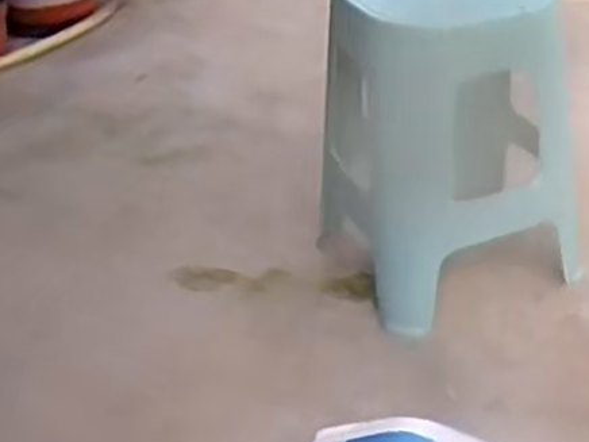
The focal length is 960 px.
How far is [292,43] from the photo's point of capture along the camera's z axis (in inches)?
88.80

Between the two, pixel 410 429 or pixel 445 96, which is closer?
pixel 410 429

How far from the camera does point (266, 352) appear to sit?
1417 mm

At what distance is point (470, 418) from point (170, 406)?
414 mm

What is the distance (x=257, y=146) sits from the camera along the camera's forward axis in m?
1.882

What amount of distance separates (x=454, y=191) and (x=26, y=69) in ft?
3.840

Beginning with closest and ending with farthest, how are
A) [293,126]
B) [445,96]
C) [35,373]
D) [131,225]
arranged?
[445,96]
[35,373]
[131,225]
[293,126]

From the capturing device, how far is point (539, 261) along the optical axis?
143.7cm

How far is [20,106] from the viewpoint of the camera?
207.8 centimetres

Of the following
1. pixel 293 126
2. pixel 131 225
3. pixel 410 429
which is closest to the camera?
pixel 410 429

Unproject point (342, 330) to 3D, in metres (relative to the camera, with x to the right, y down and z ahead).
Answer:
(0.073, 0.163, 1.445)

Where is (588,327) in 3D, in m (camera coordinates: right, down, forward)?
(0.438, 0.160, 1.389)

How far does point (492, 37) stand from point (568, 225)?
316 millimetres

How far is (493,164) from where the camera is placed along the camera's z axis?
1.378 m

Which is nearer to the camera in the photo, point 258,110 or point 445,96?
point 445,96

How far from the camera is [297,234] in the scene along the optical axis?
174.8 cm

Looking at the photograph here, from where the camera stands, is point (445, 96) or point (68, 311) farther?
point (68, 311)

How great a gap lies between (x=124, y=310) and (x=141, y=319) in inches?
1.38

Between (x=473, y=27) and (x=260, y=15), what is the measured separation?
50.17 inches

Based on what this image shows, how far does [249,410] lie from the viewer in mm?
1331

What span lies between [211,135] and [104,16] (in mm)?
715

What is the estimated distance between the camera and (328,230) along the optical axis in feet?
5.614

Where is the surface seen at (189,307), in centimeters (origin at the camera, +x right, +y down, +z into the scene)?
(-15.4, 13.2, 152.1)
